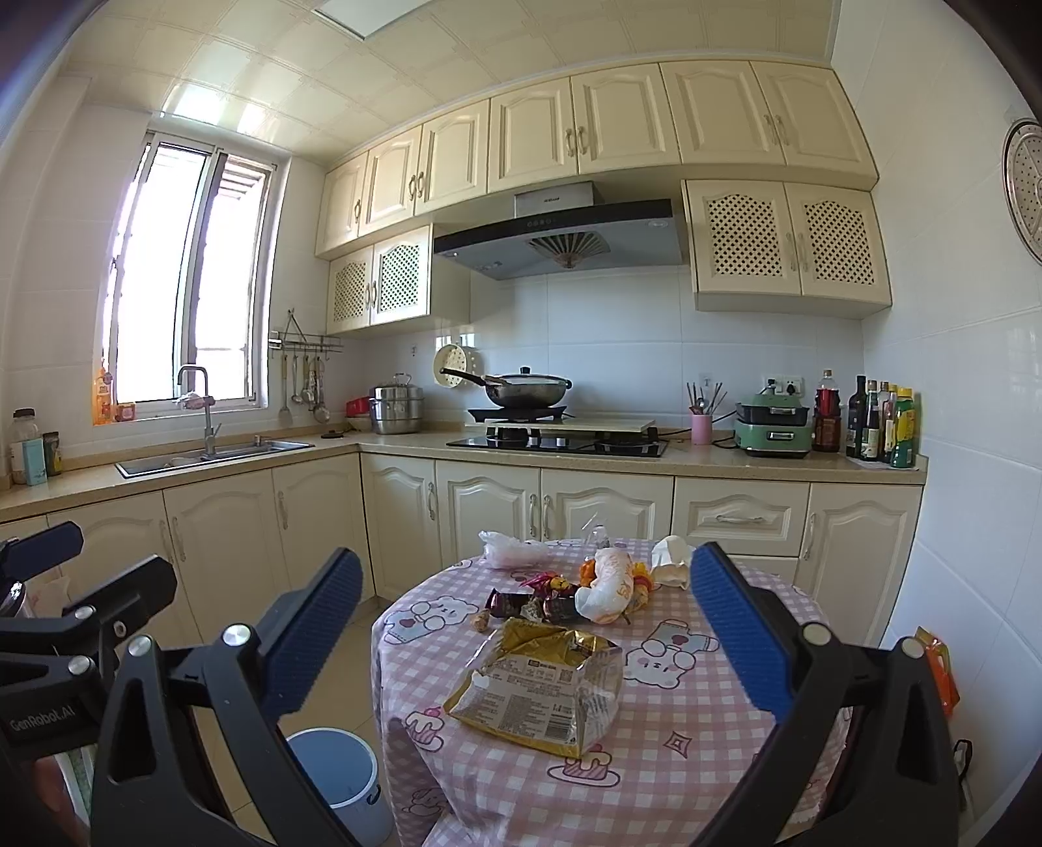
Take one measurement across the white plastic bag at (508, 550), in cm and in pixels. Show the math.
True span: about 10.7 cm
Opposite edges: (483, 549), (549, 553)
Apparent span = sqrt((549 - 483)^2 + (553 - 549)^2) = 66 px
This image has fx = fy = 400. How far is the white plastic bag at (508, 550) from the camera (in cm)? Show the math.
Depth = focal length * true span / apparent span = 400 * 10.7 / 66 = 64.8 cm
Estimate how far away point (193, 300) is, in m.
1.303
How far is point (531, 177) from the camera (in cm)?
129.0
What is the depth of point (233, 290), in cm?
157.6
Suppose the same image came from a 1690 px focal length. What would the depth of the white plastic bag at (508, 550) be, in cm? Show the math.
Depth = focal length * true span / apparent span = 1690 * 10.7 / 66 = 274.0 cm
